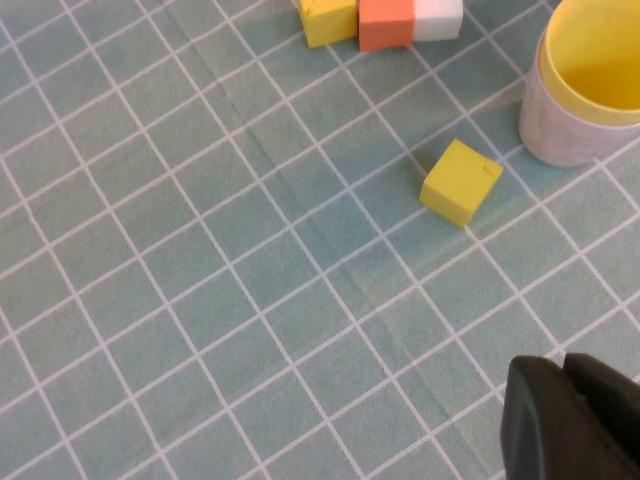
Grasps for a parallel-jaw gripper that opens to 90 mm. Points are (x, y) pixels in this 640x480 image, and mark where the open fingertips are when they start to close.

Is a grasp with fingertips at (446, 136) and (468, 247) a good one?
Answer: Yes

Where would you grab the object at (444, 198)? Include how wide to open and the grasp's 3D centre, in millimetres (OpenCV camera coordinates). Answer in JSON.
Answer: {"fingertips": [[419, 167], [496, 214]], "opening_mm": 58, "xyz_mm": [88, -37, 396]}

